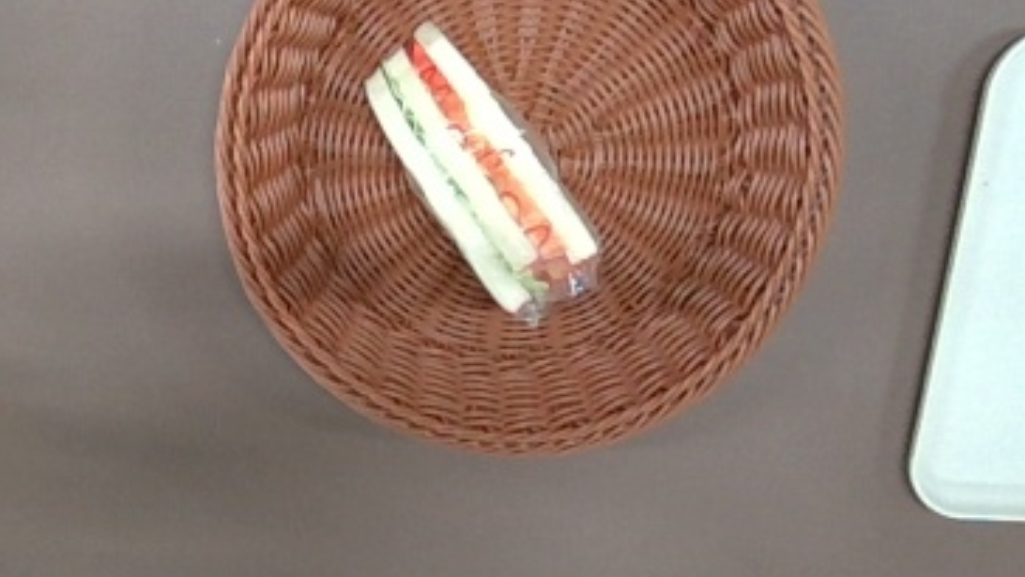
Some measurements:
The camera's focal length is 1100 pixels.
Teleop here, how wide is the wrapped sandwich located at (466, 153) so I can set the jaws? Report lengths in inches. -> 2.1 inches
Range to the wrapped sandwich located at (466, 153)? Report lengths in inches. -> 19.0 inches
